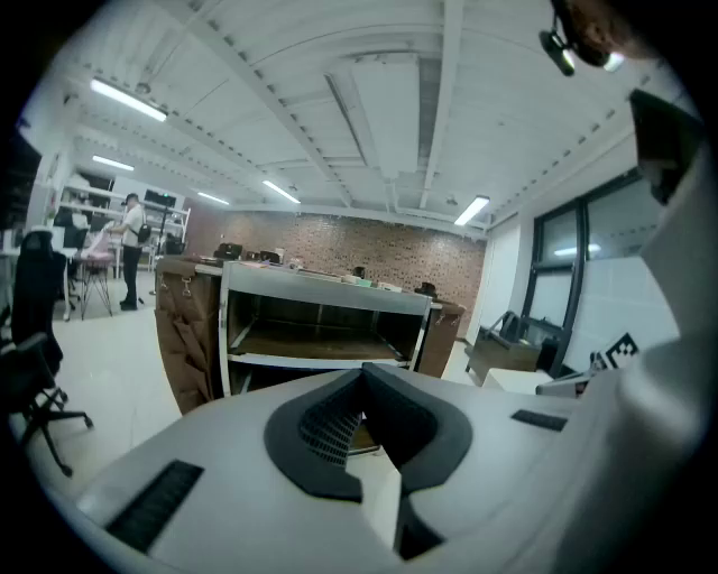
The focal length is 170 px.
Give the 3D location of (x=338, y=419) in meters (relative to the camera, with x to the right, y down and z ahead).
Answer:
(-0.013, 0.074, 0.078)

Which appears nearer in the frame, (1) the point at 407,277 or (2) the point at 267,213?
(1) the point at 407,277

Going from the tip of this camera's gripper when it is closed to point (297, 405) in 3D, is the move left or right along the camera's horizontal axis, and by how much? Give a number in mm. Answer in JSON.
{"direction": "left", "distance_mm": 35}

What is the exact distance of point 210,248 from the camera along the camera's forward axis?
4.861 metres

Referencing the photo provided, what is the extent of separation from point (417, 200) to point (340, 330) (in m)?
3.261

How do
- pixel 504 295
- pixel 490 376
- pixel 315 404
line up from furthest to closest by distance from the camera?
pixel 504 295, pixel 490 376, pixel 315 404

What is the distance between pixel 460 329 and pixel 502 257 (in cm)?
187.5

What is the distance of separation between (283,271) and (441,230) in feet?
13.120

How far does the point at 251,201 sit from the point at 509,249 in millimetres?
6473

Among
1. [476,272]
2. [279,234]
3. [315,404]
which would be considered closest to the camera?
[315,404]

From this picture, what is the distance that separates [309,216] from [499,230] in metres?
4.603

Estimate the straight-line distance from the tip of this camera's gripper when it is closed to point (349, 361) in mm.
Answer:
581

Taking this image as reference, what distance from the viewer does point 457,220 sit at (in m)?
2.890

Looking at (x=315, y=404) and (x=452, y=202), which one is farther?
(x=452, y=202)

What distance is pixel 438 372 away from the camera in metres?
0.826

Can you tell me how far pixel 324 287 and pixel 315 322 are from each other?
510 millimetres

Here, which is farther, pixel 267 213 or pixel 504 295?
pixel 267 213

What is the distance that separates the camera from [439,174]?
2.249 meters

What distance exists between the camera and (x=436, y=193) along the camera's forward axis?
9.244ft

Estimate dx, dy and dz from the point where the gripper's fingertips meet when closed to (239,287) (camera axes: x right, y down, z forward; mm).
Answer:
(-363, -46, 323)

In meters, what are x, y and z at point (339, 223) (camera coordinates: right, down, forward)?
(-0.558, -1.572, 4.155)

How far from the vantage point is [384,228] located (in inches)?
155.31

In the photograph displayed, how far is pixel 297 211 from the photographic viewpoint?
4.302 meters

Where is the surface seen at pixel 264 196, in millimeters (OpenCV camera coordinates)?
(-2920, -2668, 4355)

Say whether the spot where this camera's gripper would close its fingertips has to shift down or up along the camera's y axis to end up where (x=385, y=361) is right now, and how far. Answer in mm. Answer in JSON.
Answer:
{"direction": "down", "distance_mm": 274}

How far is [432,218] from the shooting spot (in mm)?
3592

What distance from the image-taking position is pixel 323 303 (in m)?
0.525
